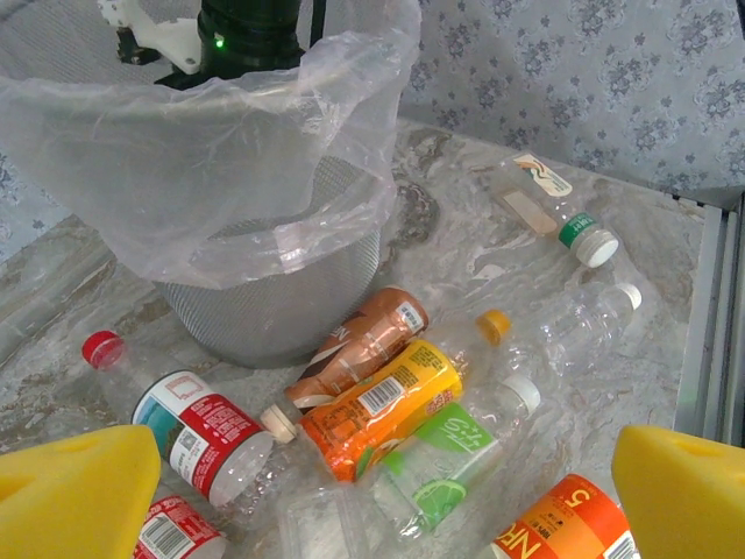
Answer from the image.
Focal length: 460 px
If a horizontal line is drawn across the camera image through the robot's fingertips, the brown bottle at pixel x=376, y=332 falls above it.
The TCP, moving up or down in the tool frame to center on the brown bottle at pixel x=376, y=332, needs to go 13 cm down.
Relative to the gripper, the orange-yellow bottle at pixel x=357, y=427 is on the left.
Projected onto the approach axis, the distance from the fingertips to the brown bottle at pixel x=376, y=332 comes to 26 cm.
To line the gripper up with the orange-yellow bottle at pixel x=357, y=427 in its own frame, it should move 2 cm left and 17 cm down.
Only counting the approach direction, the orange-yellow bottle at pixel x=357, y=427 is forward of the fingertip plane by 18 cm.
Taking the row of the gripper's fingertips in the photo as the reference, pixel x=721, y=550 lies below it.
